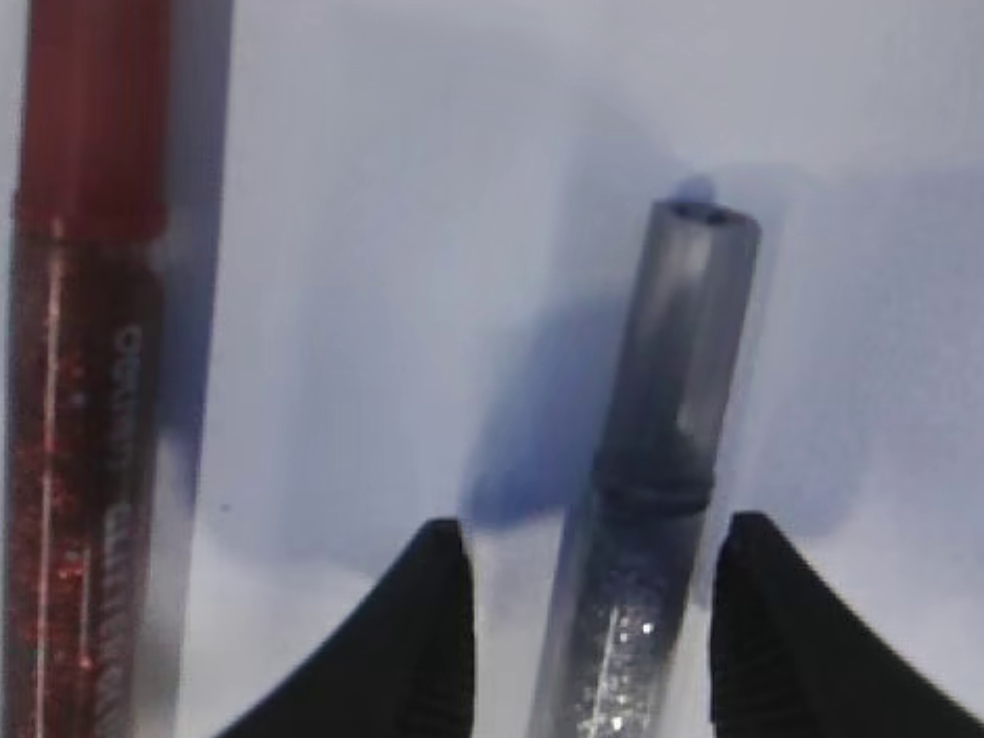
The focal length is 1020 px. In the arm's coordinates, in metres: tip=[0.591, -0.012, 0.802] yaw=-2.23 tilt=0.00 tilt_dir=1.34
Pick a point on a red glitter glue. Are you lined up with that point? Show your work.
Red glitter glue: at (88, 212)
Where the gripper would land: (587, 545)
Offset right in the picture ≈ -0.049 m
Offset up in the picture ≈ 0.042 m
Picture right, in the arm's axes = (cos(yaw), sin(yaw)) = (cos(-2.23), sin(-2.23)) = (-0.612, -0.790)
Picture up, in the arm's axes = (-sin(yaw), cos(yaw)) = (0.790, -0.612)
Move = offset right × picture right + offset up × picture up = -0.049 × (-0.612, -0.790) + 0.042 × (0.790, -0.612) = (0.063, 0.013) m
Target = tip + move = (0.591, -0.012) + (0.063, 0.013) = (0.654, 0.001) m
Distance to move = √(0.063² + 0.013²) = 0.064 m
Lined up (within 0.02 m)? 0.064 ≥ 0.02, so no
